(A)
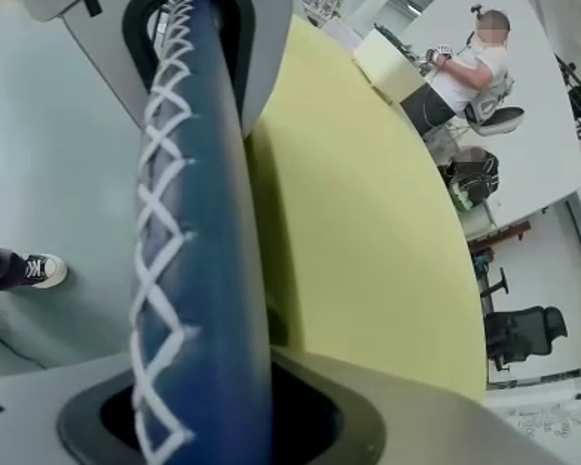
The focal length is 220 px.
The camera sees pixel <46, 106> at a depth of sixty centimetres.
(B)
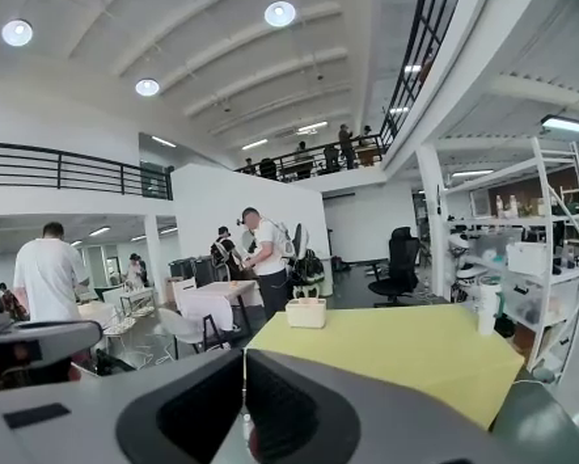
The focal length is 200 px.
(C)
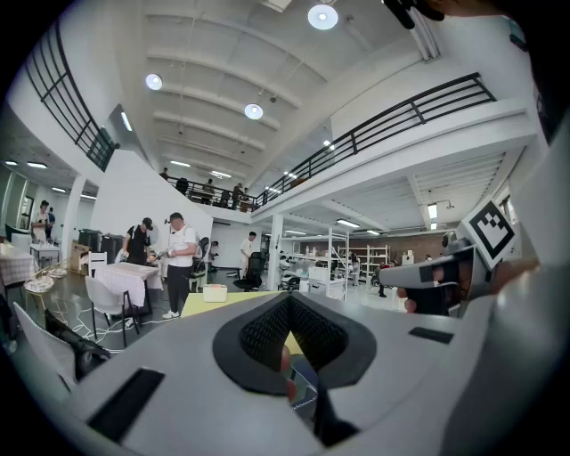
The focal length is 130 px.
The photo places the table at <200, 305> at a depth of eighty-nine centimetres.
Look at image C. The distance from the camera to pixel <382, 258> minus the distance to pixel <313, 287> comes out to three hundred twenty-eight centimetres.
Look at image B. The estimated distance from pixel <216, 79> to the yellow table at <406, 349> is seven hundred four centimetres.
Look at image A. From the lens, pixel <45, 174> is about fifty-six centimetres away.
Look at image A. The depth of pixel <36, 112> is fifty-five centimetres.
